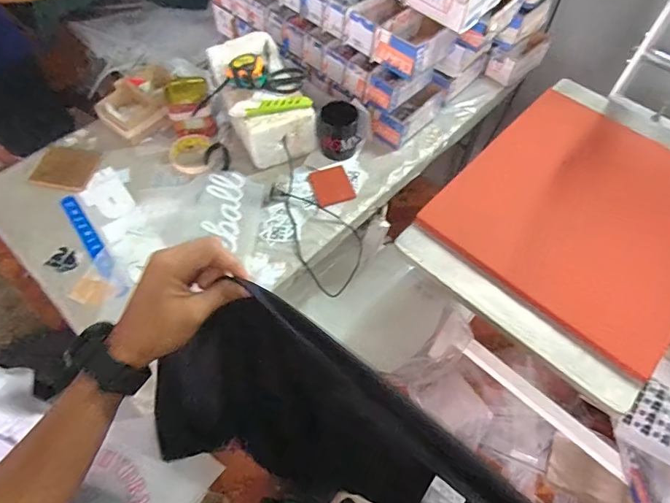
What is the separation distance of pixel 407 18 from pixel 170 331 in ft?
2.567

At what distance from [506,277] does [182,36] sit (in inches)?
44.11

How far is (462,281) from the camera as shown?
2.208 feet

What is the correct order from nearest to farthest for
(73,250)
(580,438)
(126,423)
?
1. (73,250)
2. (126,423)
3. (580,438)

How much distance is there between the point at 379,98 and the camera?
88.4cm

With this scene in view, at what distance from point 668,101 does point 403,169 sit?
66.6 cm

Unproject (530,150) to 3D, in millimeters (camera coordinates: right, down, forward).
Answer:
(352, -182, 757)

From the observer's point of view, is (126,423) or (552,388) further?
(552,388)

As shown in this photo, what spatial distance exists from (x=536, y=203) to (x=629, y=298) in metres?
0.203

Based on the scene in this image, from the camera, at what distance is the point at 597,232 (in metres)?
0.684

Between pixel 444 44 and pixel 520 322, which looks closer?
pixel 520 322

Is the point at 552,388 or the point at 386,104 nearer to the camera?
the point at 386,104

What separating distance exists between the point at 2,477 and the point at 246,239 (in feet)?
1.751

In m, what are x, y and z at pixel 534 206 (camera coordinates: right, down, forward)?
(0.338, -0.076, 0.716)

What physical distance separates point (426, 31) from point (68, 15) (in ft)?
3.342

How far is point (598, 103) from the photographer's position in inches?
34.87

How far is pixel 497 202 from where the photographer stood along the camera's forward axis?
0.721 metres

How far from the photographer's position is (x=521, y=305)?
0.645m

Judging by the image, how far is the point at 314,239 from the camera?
2.760 feet

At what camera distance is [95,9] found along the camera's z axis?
127.2 cm

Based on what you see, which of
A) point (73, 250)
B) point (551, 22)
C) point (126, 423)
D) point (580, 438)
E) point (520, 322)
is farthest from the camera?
point (580, 438)

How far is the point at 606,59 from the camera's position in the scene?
1003mm

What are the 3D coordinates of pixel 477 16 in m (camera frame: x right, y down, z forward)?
(0.276, -0.454, 0.815)
